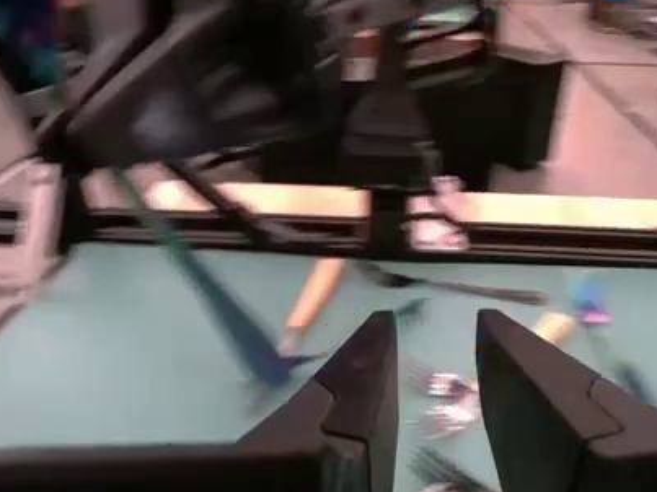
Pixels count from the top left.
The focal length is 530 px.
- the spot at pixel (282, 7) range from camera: 6.0 inches
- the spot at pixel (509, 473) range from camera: 3.2 inches
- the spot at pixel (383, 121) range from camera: 20.6 inches
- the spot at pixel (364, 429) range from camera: 2.4 inches
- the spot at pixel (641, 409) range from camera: 2.4 inches
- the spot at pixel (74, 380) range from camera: 18.4 inches
